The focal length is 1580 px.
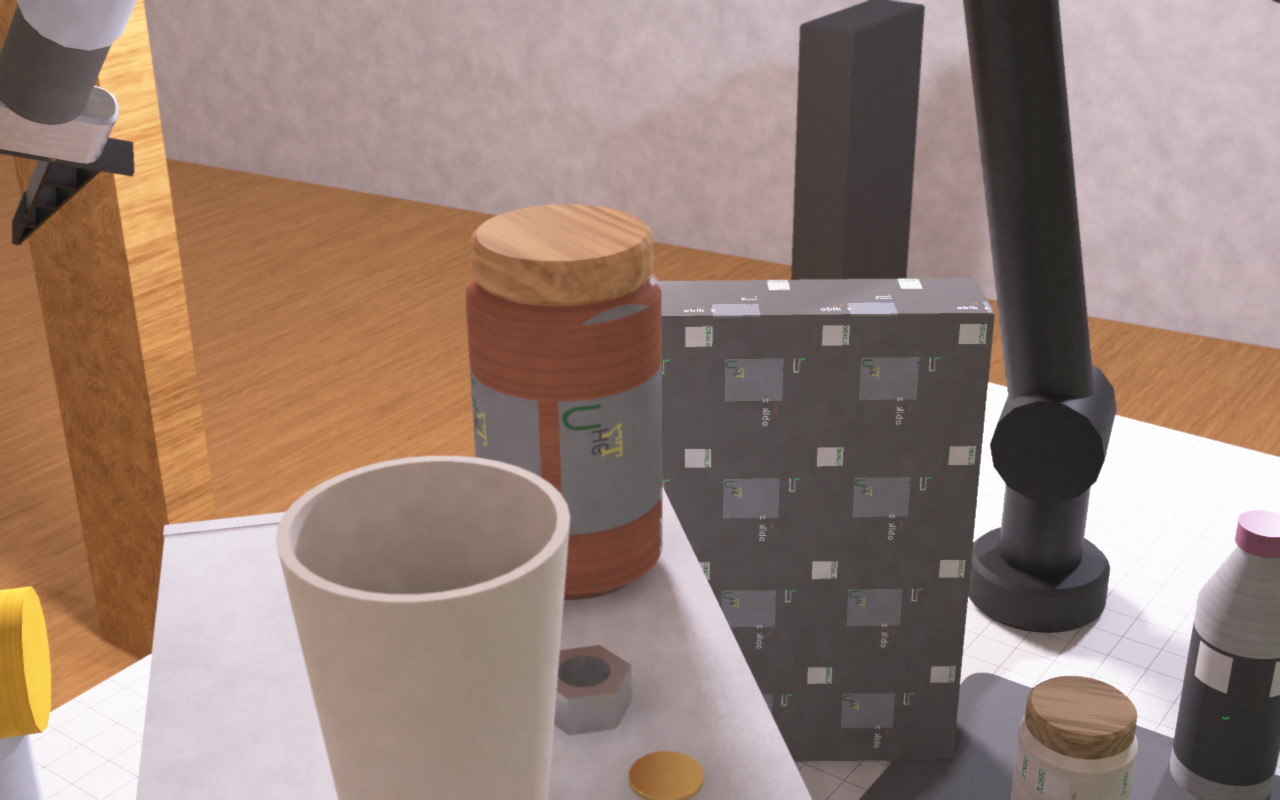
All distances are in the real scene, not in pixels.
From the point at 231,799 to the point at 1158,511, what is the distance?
3.062 ft

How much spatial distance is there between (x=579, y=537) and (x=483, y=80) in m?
3.92

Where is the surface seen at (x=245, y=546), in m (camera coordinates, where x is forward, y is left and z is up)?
(0.580, 0.145, -0.054)

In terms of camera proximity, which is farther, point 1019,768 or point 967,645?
point 967,645

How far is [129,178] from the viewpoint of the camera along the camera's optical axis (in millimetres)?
2112

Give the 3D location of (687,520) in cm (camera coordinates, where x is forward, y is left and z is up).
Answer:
(88.0, -2.6, -6.7)

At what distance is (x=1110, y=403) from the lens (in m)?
1.06

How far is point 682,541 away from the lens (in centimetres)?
58.1

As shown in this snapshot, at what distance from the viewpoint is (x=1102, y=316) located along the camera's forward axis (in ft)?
12.29

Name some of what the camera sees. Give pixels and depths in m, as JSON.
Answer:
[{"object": "nut", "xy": [591, 690], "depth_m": 0.475}, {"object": "box", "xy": [834, 493], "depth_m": 0.873}]

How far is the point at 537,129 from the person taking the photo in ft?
14.10

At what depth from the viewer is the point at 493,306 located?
0.51 m

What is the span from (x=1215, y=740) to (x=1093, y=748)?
0.14 metres

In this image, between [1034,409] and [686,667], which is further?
[1034,409]

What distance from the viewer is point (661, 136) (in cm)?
412.4

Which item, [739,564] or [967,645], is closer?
[739,564]

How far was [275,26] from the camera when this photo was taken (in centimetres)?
459.0

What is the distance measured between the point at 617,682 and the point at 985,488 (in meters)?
0.83
